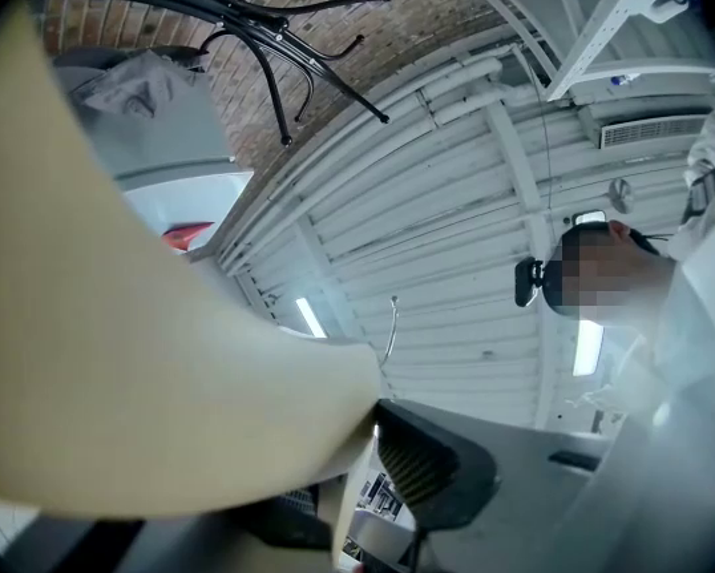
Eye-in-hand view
Camera-to-surface at x=200, y=205 range? [cm] Round it. Spell it out.
=> Forty-four centimetres
Along the viewing direction, how far away is the surface at x=428, y=189? [cm] Round it. Spell it out.
=> One hundred fifty-one centimetres
Need to know the nearer one: the surface at x=197, y=258 or the surface at x=384, y=126.
=> The surface at x=384, y=126
Depth estimate for the surface at x=359, y=249, please. [cm] Round it. Spell it out.
=> Two hundred seven centimetres
how far the surface at x=200, y=205 from the surface at x=428, y=189
[cm] Round it. Spell it out.
=> One hundred fifty-seven centimetres
I'm trying to figure out if the surface at x=439, y=400 or the surface at x=283, y=310 is closer to the camera. Which?
=> The surface at x=439, y=400
